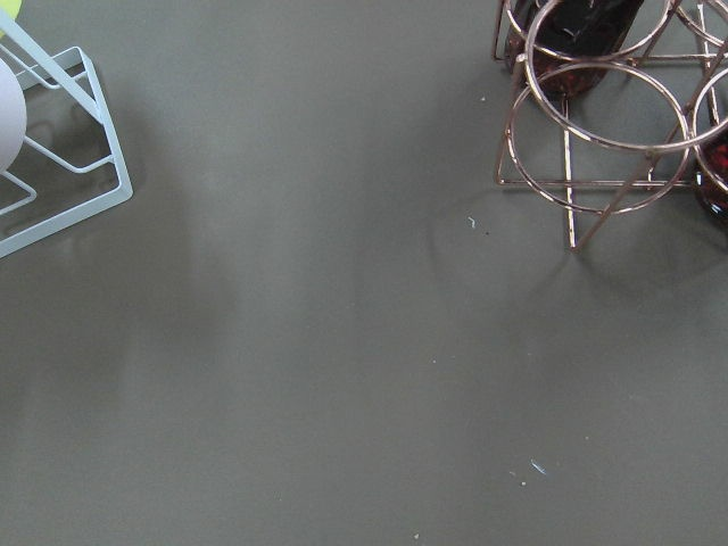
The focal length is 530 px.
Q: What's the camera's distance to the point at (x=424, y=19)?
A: 14.5 inches
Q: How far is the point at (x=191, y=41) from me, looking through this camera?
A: 15.4 inches
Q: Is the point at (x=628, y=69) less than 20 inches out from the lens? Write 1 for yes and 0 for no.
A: 1
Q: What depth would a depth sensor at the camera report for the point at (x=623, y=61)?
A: 13.4 inches
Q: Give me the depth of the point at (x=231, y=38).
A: 15.2 inches
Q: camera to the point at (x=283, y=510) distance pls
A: 11.4 inches
